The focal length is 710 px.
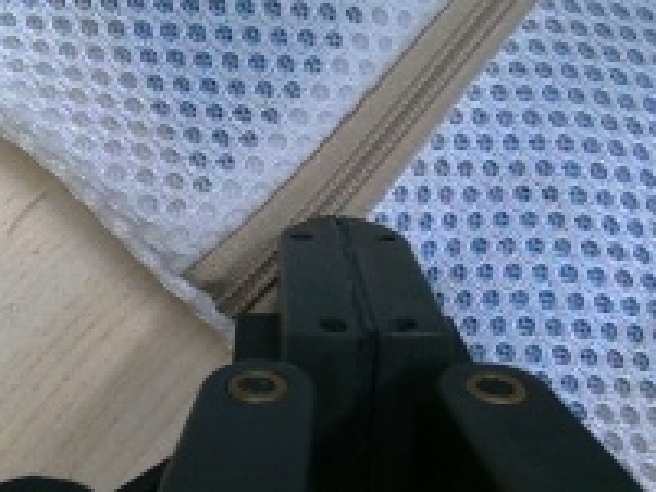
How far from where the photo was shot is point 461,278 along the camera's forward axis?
10.6 cm

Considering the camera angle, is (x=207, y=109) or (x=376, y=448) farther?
(x=207, y=109)

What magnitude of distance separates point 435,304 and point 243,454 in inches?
1.26

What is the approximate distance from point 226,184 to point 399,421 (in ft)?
0.148

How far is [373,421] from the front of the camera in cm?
7.6

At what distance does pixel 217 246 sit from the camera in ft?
0.333

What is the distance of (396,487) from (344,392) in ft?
0.040

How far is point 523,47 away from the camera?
0.395 feet

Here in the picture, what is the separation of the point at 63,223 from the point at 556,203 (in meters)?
0.078

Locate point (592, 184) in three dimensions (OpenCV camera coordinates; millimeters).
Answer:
(42, -10, 118)

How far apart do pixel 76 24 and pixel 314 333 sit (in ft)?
0.217

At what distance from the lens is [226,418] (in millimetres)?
64

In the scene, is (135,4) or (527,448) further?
(135,4)

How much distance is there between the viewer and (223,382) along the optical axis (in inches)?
2.72

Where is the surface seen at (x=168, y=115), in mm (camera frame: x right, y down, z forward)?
(-24, -19, 104)

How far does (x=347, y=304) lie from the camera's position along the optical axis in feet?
0.269

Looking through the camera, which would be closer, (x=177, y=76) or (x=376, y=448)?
(x=376, y=448)

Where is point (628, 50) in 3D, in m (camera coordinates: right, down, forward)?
(0.052, -0.034, 0.127)

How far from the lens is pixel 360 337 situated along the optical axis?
0.077 metres

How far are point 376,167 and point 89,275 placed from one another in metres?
0.048

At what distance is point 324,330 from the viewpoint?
79 millimetres
